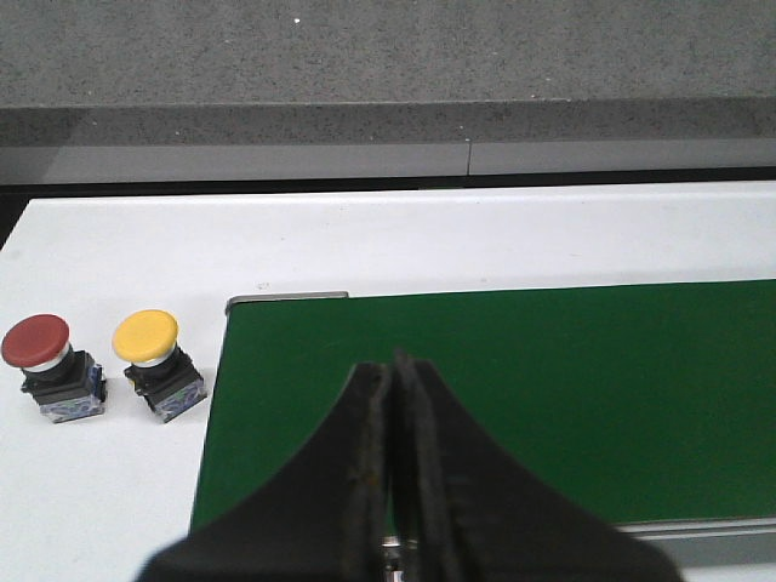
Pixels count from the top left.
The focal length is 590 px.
Does the width of the yellow button at x=147, y=334 exceed 2 centimeters? Answer yes or no. Answer: Yes
Give me the direct distance from the red button at x=36, y=340 to the yellow button at x=147, y=334. Tell me briefly. Answer: Close to 6.5 centimeters.
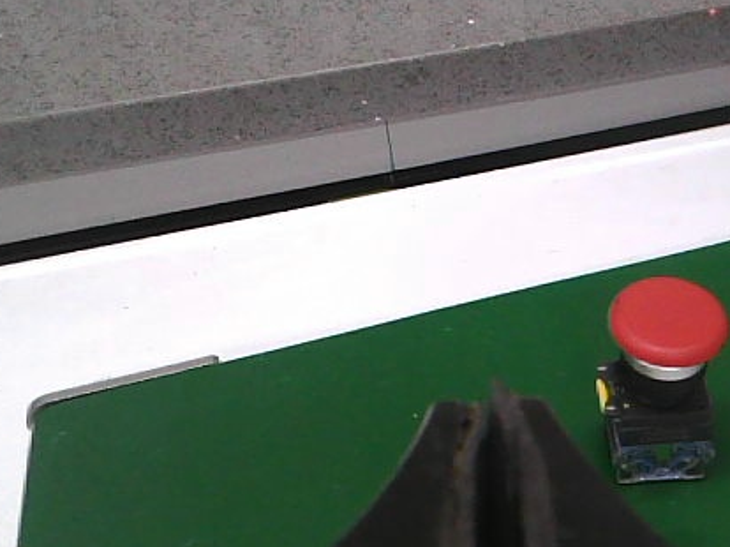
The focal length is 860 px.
Does the width of the red button at x=667, y=322 exceed 6 centimeters? Answer yes or no. Answer: No
